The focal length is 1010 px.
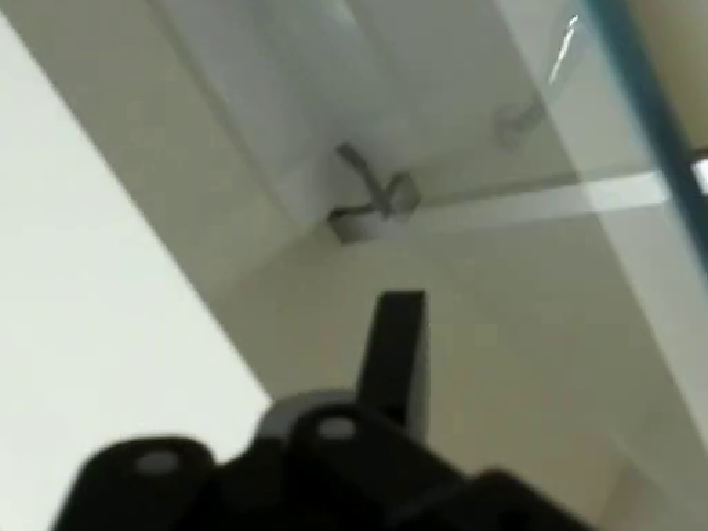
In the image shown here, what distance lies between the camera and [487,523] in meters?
0.093

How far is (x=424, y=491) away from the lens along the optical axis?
0.104m

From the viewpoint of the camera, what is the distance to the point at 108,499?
0.108m

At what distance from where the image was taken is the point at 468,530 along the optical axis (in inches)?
3.59
